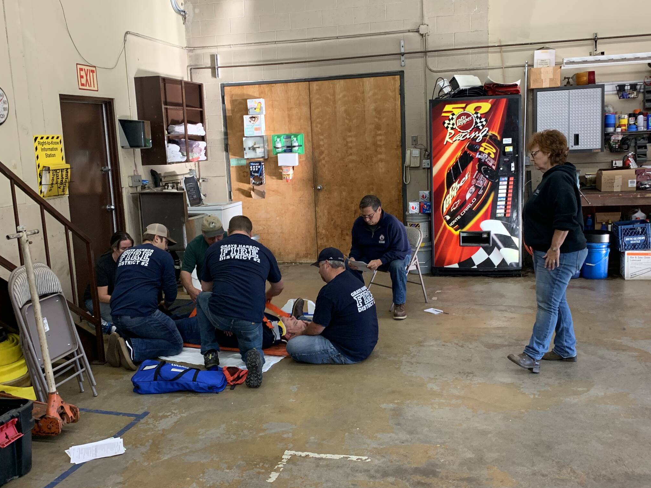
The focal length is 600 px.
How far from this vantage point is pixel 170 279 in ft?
14.7

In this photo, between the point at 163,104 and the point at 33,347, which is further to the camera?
the point at 163,104

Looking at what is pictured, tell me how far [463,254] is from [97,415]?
448 cm

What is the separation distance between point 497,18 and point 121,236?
4983mm

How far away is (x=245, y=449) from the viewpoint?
3164 millimetres

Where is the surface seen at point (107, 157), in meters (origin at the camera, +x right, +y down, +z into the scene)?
(-2.28, -0.90, 6.24)

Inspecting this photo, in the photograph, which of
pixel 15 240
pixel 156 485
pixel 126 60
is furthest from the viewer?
pixel 126 60

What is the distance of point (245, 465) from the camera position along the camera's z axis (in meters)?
3.01

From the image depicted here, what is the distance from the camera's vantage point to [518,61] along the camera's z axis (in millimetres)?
7042

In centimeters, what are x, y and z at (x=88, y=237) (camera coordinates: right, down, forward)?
(-175, -5, 441)

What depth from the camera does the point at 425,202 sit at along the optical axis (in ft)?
23.0

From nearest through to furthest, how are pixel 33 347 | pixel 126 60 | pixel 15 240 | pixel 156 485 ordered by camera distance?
pixel 156 485 < pixel 33 347 < pixel 15 240 < pixel 126 60

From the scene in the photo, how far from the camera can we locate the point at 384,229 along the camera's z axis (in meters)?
5.46

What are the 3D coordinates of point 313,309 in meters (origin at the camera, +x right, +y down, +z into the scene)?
(-0.10, 0.59, 5.38)

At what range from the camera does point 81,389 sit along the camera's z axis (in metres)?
4.00

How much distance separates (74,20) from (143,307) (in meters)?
3.07

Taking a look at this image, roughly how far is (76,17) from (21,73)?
3.33 feet

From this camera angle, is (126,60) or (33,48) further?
(126,60)

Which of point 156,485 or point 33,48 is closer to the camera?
point 156,485

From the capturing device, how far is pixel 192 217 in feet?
22.4

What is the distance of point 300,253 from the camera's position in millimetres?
8016

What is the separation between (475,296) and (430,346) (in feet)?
5.26

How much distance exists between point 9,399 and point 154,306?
1.40 m
